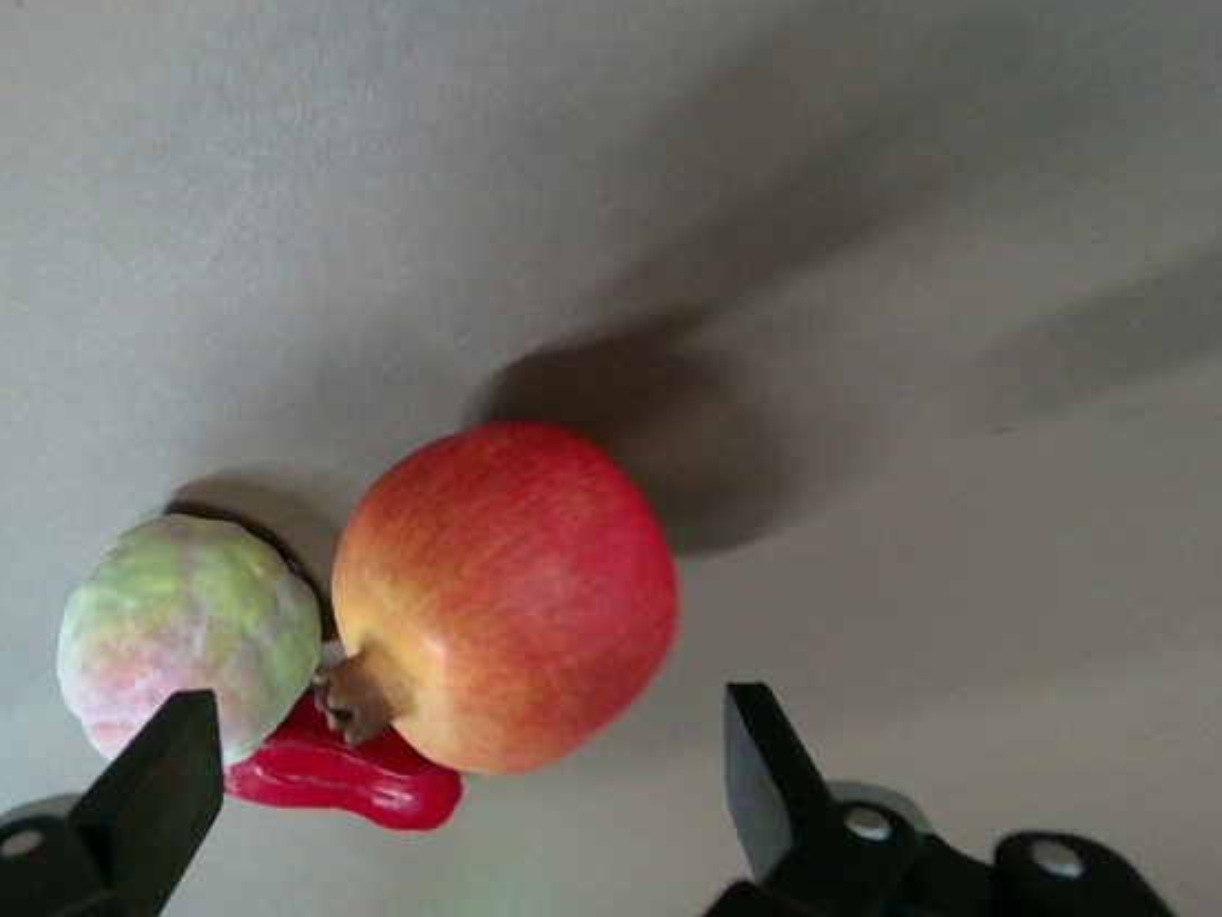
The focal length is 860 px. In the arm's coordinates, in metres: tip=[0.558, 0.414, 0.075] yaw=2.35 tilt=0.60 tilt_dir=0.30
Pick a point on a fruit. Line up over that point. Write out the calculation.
Fruit: pixel (508, 594)
Going straight down, the gripper lands at: (483, 675)
Error right in the picture ~ 0.001 m
Error up in the picture ~ 0.011 m
Picture right, in the arm's axes = (cos(yaw), sin(yaw)) = (cos(2.35), sin(2.35)) = (-0.703, 0.711)
Picture up, in the arm's axes = (-sin(yaw), cos(yaw)) = (-0.711, -0.703)
Move = error right * picture right + error up * picture up = 0.001 * (-0.703, 0.711) + 0.011 * (-0.711, -0.703) = (-0.009, -0.007) m
Target = tip + move = (0.558, 0.414) + (-0.009, -0.007) = (0.549, 0.407) m
Length of the move = sqrt((-0.009)**2 + (-0.007)**2) = 0.011 m
Lined up before moving (within 0.02 m)? 0.011 < 0.02, so yes
